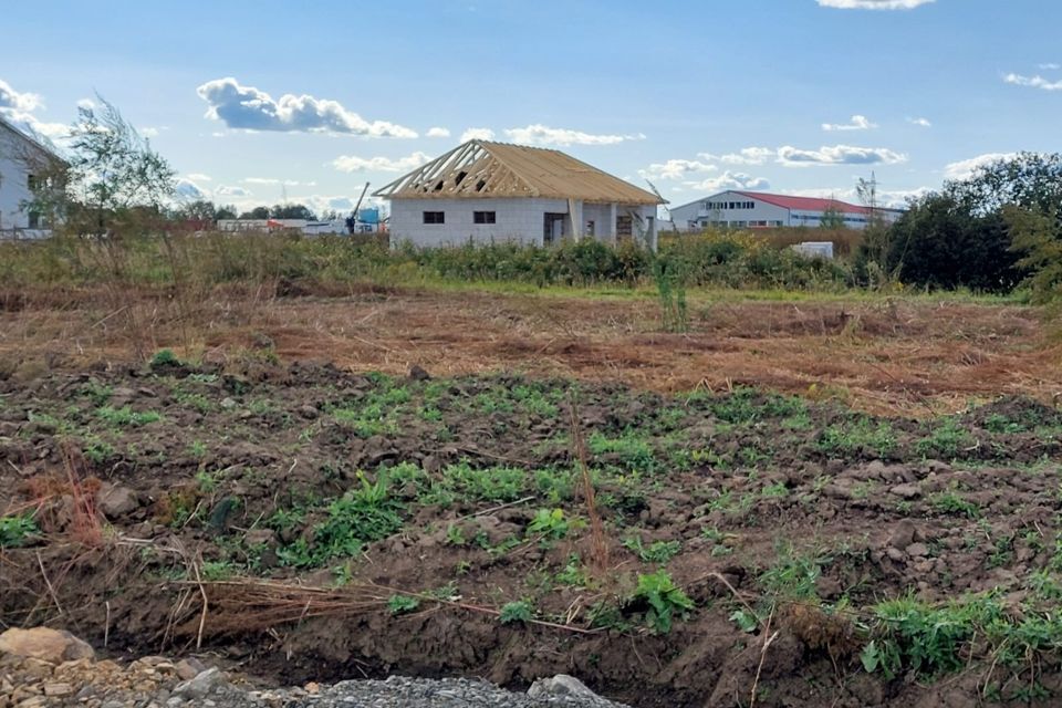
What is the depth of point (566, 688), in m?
3.752
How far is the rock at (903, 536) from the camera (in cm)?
453.5
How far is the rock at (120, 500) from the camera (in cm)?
525.4
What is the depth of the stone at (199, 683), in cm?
376.4
